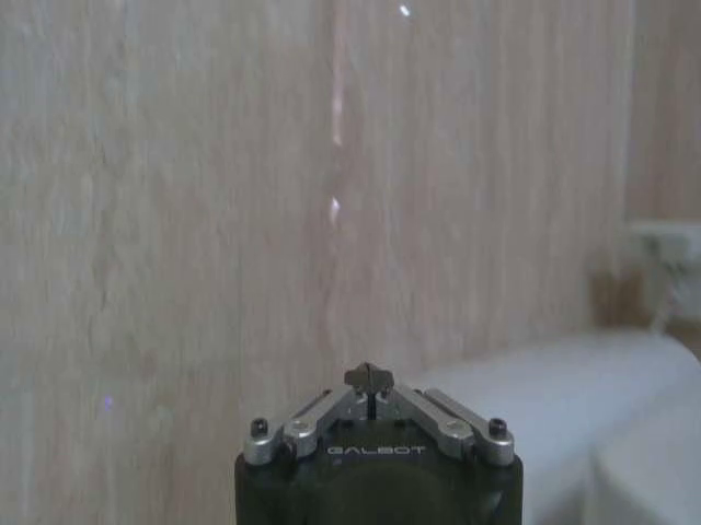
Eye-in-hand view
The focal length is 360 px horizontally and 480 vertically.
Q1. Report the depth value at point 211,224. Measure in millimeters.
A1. 281 mm

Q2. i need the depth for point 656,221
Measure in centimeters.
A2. 68.6 cm

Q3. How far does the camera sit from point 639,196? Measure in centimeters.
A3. 70.2 cm

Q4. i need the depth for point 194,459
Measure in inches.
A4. 10.9 in

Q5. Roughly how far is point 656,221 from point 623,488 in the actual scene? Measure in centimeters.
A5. 70.9 cm

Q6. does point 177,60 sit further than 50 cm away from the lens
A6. nope

